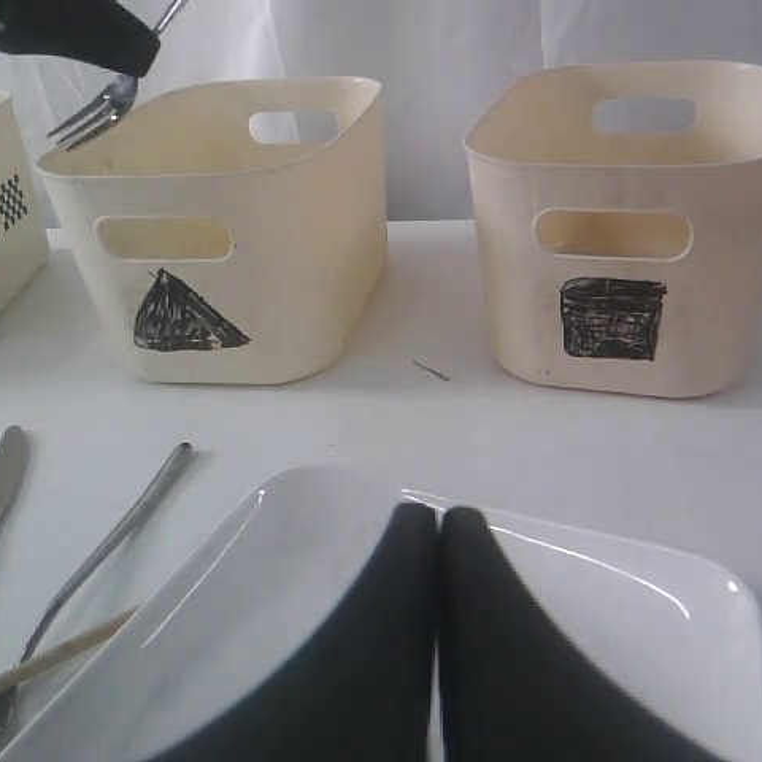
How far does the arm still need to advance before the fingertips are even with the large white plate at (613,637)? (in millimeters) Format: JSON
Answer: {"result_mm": 142}
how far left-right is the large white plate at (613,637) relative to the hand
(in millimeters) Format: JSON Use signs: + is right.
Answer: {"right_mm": 69}
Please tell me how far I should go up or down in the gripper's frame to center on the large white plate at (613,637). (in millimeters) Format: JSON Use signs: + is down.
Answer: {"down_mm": 133}
